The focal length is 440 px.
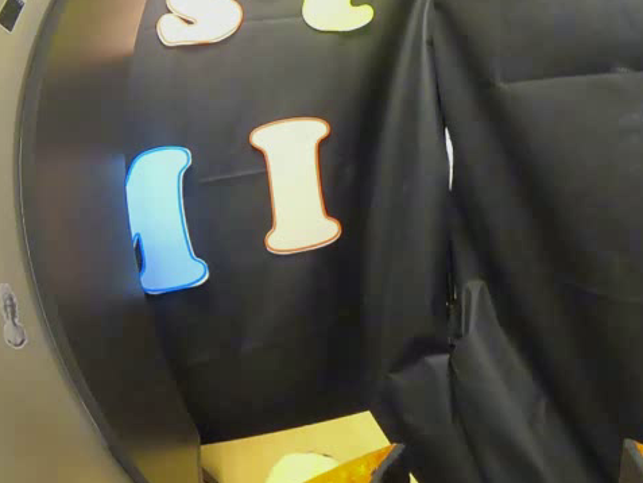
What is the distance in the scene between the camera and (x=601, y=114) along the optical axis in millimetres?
504

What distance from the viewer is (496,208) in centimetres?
77.8

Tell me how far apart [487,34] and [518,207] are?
1.347 feet

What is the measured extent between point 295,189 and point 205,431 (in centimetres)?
62.9

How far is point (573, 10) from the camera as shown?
52.7cm

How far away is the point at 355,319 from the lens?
0.98 metres

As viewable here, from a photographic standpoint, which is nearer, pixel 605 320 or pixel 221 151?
pixel 605 320

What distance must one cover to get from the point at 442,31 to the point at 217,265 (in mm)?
762

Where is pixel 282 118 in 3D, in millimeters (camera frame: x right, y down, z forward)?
(-102, -293, 906)

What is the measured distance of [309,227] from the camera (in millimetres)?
937

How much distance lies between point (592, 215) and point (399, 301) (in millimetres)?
514

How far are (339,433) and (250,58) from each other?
2.993ft

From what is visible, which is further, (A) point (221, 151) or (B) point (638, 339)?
(A) point (221, 151)

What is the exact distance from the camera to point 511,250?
0.75 meters

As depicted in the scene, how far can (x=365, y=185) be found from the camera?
0.98 metres

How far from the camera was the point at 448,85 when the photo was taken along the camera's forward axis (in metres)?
0.89

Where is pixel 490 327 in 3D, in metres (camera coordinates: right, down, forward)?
(0.360, 0.213, 0.867)

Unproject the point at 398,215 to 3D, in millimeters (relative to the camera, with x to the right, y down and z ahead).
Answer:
(171, -67, 960)

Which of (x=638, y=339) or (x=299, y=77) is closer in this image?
(x=638, y=339)

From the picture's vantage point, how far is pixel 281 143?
908mm

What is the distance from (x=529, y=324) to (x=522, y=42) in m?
0.61
